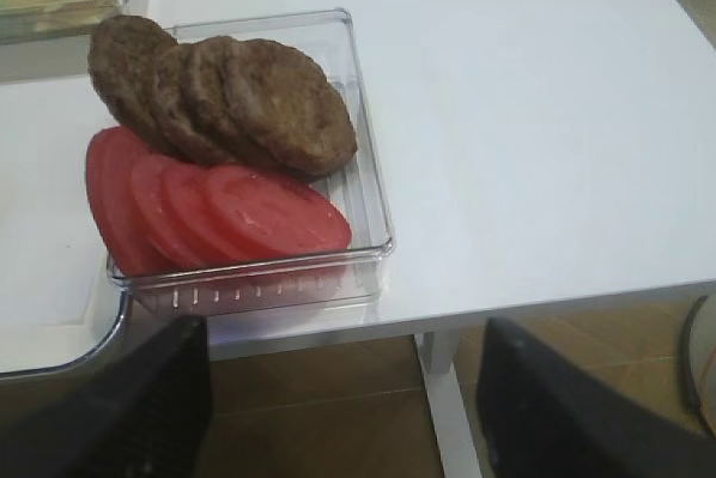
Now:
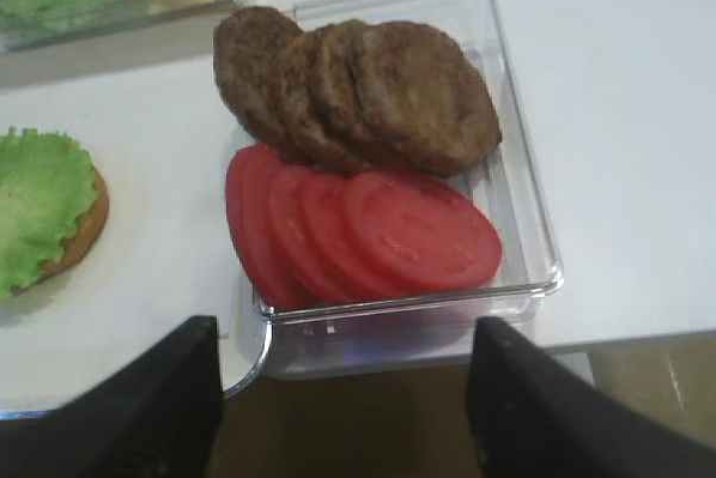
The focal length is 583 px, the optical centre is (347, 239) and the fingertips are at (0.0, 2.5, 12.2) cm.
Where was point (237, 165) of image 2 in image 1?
[100, 141]
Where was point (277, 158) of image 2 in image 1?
[145, 147]
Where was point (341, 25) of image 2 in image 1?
[215, 39]
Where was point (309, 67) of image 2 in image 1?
[182, 70]
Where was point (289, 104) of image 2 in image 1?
[159, 97]
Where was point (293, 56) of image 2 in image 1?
[168, 60]
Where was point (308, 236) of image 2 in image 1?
[167, 207]
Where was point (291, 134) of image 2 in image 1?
[161, 126]
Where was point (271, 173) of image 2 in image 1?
[136, 155]
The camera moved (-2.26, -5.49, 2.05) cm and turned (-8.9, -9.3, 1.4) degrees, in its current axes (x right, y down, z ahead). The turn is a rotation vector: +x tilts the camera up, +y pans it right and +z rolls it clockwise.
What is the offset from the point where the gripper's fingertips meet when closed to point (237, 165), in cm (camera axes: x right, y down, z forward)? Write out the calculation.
Same point in image 1: (100, 141)
Lens distortion: small
Corrected for the turn = (100, 141) rotated by (8.9, 9.3, -1.4) degrees = (195, 57)
Shift in y = 57 - 165 = -108 px
Pixels from centre = 57 - 239 = -182 px
Depth = (focal length * move down - pixels from centre * move ahead) / shift = (583 * (-5.49) - (-182) * 2.05) / (-108) = (-3200.67 - (-373.1)) / (-108) = -2827.57 / (-108) = 26.2 cm
Right of the camera = (x - centre x) * depth / focal length = (237 - 347) * 26.2 / 583 = -4.9 cm
Down from the camera = (y - centre y) * depth / focal length = (165 - 239) * 26.2 / 583 = -3.3 cm
Offset = (right, down, depth) - fingertips = (-4.9, -3.3, 26.2) - (0.0, 2.5, 12.2) = (-4.9, -5.8, 14.0) cm
Between the fingers? no
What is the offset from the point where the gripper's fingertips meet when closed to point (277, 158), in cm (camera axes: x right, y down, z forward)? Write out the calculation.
Same point in image 1: (145, 147)
Lens distortion: small
Corrected for the turn = (145, 147) rotated by (8.9, 9.3, -1.4) degrees = (238, 61)
Shift in y = 61 - 158 = -97 px
Pixels from centre = 61 - 239 = -178 px
Depth = (focal length * move down - pixels from centre * move ahead) / shift = (583 * (-5.49) - (-178) * 2.05) / (-97) = (-3200.67 - (-364.9)) / (-97) = -2835.77 / (-97) = 29.2 cm
Right of the camera = (x - centre x) * depth / focal length = (277 - 347) * 29.2 / 583 = -3.5 cm
Down from the camera = (y - centre y) * depth / focal length = (158 - 239) * 29.2 / 583 = -4.1 cm
Offset = (right, down, depth) - fingertips = (-3.5, -4.1, 29.2) - (0.0, 2.5, 12.2) = (-3.5, -6.6, 17.0) cm
Between the fingers? no
